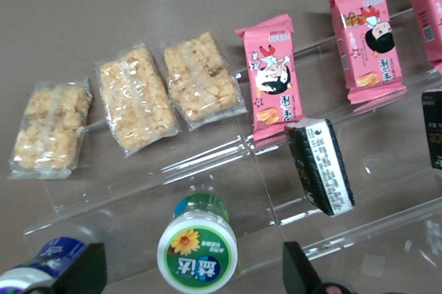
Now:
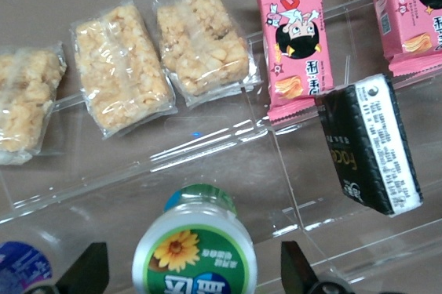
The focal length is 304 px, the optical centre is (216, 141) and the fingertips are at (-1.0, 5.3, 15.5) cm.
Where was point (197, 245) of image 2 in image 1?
[198, 238]
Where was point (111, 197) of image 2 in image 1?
[134, 203]
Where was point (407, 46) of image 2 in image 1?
[360, 82]
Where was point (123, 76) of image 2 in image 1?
[139, 107]
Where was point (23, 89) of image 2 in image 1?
[62, 119]
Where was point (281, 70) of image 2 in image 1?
[261, 103]
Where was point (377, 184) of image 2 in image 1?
[322, 195]
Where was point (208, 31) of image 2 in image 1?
[205, 69]
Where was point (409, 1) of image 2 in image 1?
[360, 47]
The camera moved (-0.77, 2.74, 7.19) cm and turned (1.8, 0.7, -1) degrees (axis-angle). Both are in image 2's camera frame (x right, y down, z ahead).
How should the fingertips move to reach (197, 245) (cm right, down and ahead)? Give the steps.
In image 1: (198, 238)
Lens distortion: small
With the camera's turn undone = (198, 238) rotated by (-1.8, -0.7, 1) degrees = (192, 248)
Parallax in x = 192 − 197 = -5 px, too small to triangulate
Estimated depth ≈ 12.9 cm
Right of the camera = (x − centre x) × depth / focal length = (197 − 216) × 12.9 / 304 = -0.8 cm
Down from the camera = (y − centre y) × depth / focal length = (245 − 141) × 12.9 / 304 = 4.4 cm
From the fingertips = (right, down, depth) − fingertips = (-0.8, 4.4, 12.9) − (-1.0, 5.3, 15.5) = (0.2, -0.9, -2.6) cm
Between the fingers? maybe
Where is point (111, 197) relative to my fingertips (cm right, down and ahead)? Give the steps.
In image 1: (134, 203)
Lens distortion: small, but the point shifts too little to triangulate reliably
Estimated depth ≈ 29.3 cm
Right of the camera = (x − centre x) × depth / focal length = (111 − 216) × 29.3 / 304 = -10.1 cm
Down from the camera = (y − centre y) × depth / focal length = (197 − 141) × 29.3 / 304 = 5.4 cm
From the fingertips = (right, down, depth) − fingertips = (-10.1, 5.4, 29.3) − (-1.0, 5.3, 15.5) = (-9.1, 0.1, 13.8) cm
Between the fingers? no
